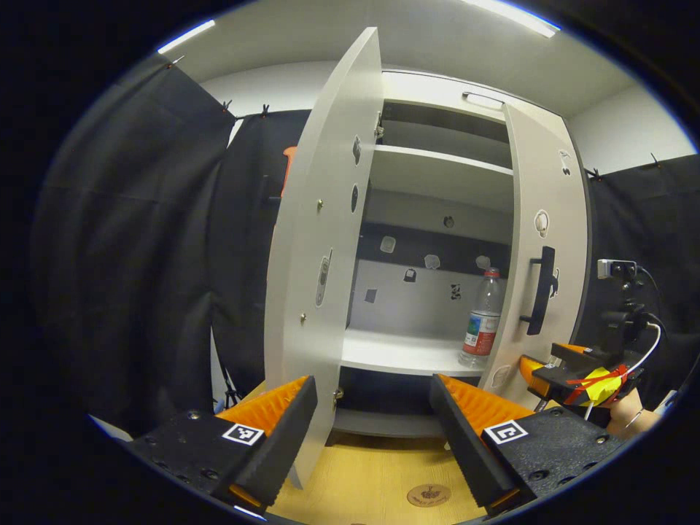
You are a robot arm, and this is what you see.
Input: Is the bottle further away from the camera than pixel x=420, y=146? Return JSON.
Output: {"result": false}
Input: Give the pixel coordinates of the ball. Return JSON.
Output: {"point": null}
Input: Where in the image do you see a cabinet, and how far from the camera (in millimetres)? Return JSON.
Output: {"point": [440, 178], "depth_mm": 507}
